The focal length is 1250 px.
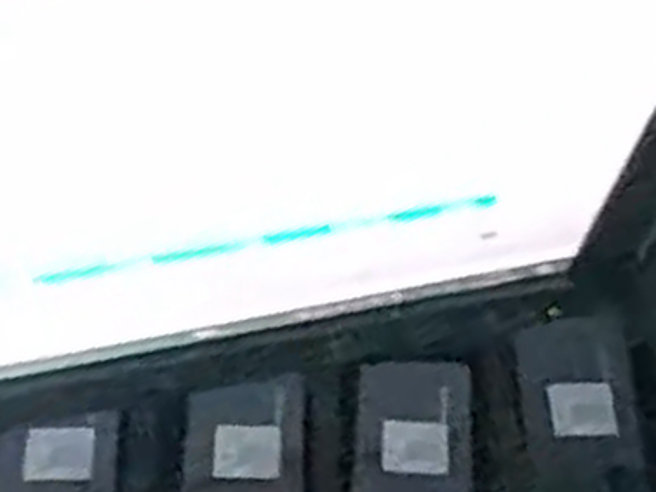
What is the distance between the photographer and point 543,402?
83.8 centimetres

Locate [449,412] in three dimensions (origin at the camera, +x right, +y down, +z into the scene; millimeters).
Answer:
(80, 109, 834)

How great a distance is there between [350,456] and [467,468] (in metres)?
0.075

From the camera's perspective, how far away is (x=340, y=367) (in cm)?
85.2

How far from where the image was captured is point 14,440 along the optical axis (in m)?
0.800

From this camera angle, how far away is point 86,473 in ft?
2.621

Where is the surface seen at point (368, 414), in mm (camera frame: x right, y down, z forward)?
(27, 110, 837)

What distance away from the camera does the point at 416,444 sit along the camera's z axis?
0.825 metres

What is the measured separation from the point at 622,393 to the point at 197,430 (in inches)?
10.94

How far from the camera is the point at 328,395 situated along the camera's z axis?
2.766ft

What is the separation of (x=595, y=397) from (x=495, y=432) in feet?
0.234

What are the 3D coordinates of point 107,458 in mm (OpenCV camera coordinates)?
(-139, 132, 806)

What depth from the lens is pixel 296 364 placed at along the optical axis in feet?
2.774

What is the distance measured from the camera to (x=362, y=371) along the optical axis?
0.853 meters

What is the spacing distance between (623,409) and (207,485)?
10.75 inches

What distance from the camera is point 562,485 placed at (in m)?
0.806
